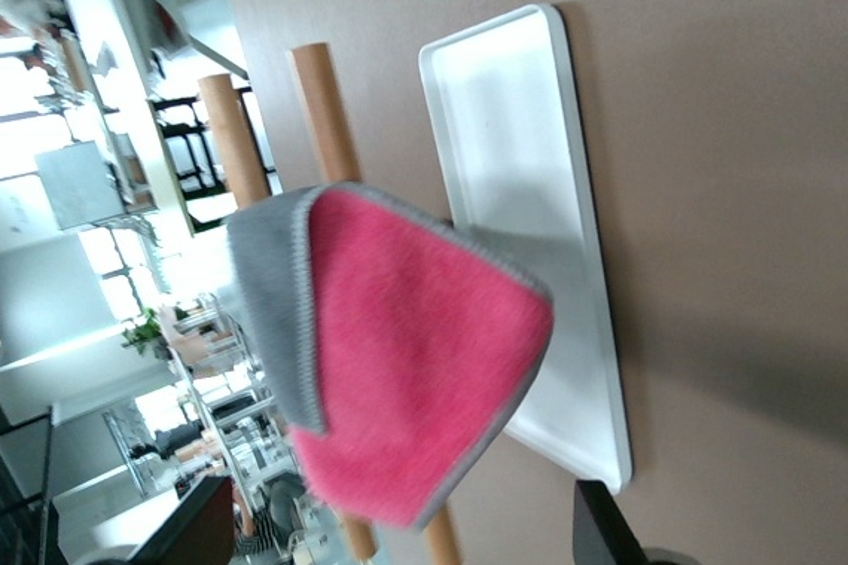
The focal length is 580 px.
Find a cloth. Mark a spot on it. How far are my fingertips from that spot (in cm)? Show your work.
Where the fingertips would meet: pixel (405, 488), depth ≈ 16.4 cm
Cloth: pixel (400, 362), depth ≈ 23.5 cm
Ahead = object depth − fingertip depth = 23.5 − 16.4 = 7.1 cm
Right of the fingertips ≈ -0.6 cm
Down from the fingertips ≈ -2.5 cm
Straight-line distance = √(ahead² + right² + down²) = √(7.1² + (-0.6)² + (-2.5)²) = 7.6 cm
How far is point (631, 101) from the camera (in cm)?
21.8
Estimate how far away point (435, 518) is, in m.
0.260
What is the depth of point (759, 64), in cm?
17.4
